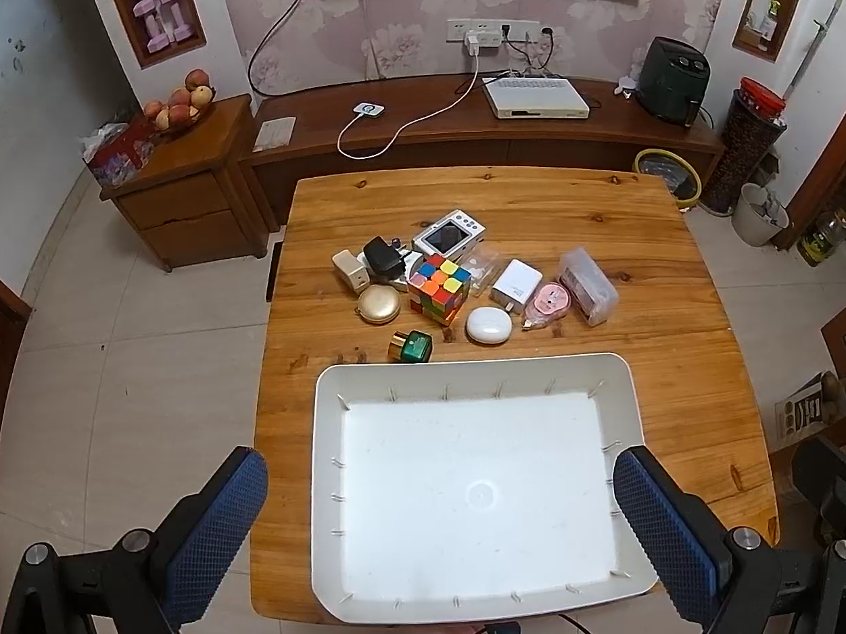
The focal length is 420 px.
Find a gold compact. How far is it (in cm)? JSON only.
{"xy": [377, 304], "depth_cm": 49.1}
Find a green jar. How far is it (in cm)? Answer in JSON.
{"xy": [410, 347], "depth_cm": 44.3}
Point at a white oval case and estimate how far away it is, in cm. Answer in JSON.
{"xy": [488, 324], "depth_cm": 47.4}
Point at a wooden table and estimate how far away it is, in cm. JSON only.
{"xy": [673, 299], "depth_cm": 51.3}
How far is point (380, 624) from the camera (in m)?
0.28
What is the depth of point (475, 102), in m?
1.21
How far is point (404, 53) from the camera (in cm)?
121.4
